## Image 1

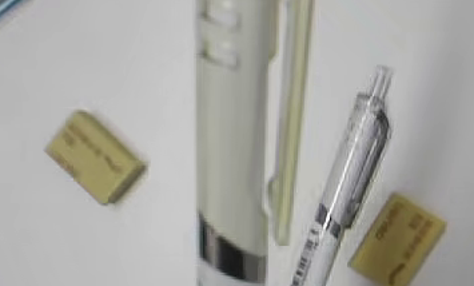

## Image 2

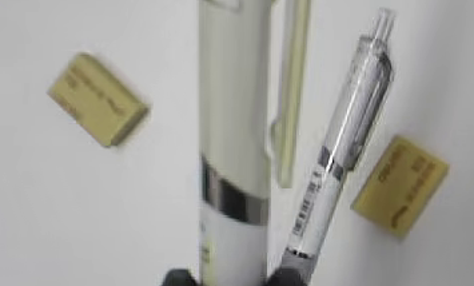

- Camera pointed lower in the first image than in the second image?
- no
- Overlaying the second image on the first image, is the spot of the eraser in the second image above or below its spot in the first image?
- above
